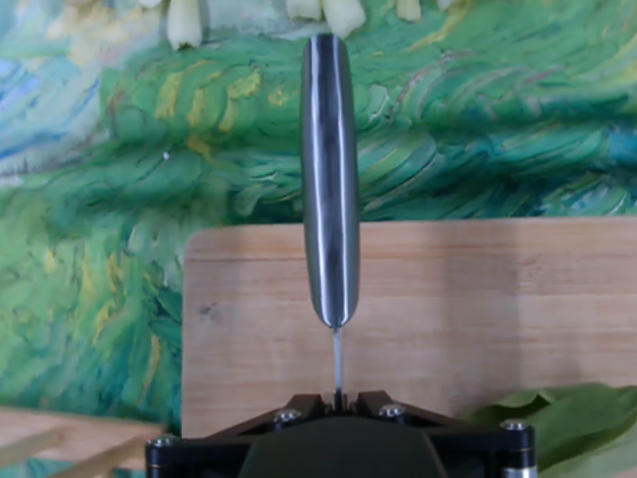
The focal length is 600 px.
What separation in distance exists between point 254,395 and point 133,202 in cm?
12.0

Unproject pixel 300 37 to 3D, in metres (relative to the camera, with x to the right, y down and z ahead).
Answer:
(-0.012, -0.113, 0.368)

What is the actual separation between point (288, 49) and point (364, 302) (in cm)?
15.1

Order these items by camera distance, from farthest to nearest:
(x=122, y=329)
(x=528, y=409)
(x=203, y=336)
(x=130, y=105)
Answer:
(x=130, y=105) > (x=122, y=329) > (x=203, y=336) > (x=528, y=409)

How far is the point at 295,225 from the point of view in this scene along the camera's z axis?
1.058 feet

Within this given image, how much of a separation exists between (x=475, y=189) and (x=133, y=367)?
0.19 meters

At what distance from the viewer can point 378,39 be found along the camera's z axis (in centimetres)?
36.8

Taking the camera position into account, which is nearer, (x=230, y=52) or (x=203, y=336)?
(x=203, y=336)

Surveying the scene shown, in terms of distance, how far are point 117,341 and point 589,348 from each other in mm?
229

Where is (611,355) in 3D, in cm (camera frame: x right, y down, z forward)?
(13.2, 5.3, 29.5)

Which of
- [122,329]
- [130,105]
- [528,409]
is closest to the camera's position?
[528,409]

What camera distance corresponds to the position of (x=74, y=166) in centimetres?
35.4

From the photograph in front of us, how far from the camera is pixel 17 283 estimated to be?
34.7cm

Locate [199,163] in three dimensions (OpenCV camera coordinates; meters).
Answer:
(-0.064, -0.041, 0.347)

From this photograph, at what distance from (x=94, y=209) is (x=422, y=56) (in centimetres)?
19.5

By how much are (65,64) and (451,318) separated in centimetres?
24.9

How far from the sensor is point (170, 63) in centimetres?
36.5

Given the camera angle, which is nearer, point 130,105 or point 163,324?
point 163,324

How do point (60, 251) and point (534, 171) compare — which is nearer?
point (534, 171)

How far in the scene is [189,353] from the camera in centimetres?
31.5

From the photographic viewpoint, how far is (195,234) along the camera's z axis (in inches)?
12.85

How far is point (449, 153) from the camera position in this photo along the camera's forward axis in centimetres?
32.2

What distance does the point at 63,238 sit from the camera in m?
0.35
